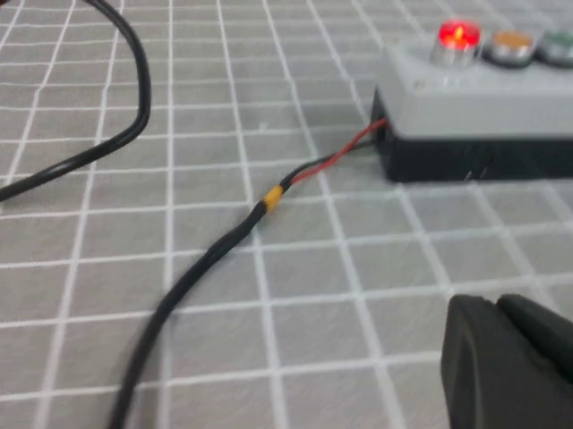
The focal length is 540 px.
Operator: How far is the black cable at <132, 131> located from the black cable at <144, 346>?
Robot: 126 millimetres
